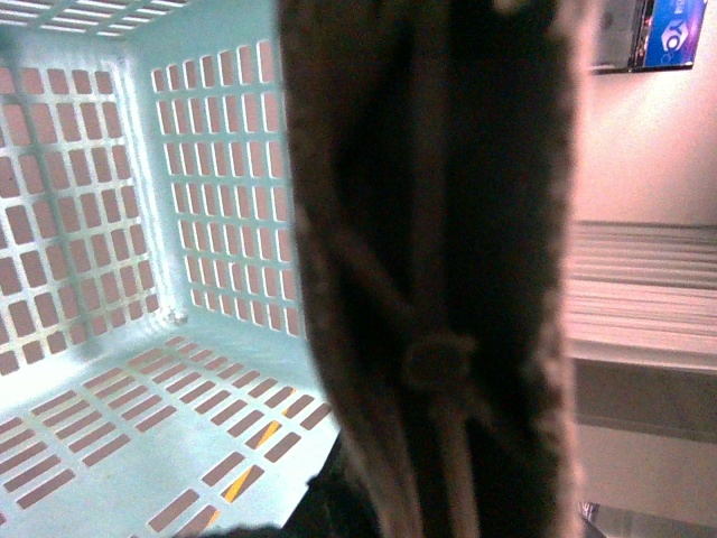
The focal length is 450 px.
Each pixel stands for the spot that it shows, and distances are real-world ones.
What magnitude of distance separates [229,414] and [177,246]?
0.131m

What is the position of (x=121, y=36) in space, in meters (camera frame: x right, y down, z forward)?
(-0.142, -0.143, 0.266)

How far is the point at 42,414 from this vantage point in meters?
0.264

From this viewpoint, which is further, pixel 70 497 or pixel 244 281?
pixel 244 281

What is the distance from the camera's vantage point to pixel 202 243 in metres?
0.311

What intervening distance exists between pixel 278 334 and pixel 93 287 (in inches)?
4.90

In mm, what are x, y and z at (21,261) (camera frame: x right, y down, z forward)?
(-195, -8, 256)

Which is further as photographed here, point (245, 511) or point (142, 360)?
point (142, 360)

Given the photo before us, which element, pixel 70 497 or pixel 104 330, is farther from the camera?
pixel 104 330

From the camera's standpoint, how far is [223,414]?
259 mm

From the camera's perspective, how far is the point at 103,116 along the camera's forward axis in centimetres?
27.6

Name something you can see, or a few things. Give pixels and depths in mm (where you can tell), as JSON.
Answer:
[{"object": "basket", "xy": [212, 181], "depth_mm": 289}, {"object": "white tie", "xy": [441, 364]}]

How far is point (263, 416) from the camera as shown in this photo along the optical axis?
0.843 ft

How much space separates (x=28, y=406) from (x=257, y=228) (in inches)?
6.88

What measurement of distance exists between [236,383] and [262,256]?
83 millimetres

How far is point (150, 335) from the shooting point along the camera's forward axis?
32.5 centimetres

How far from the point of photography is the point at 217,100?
10.50 inches

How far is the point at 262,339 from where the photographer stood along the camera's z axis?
0.312m
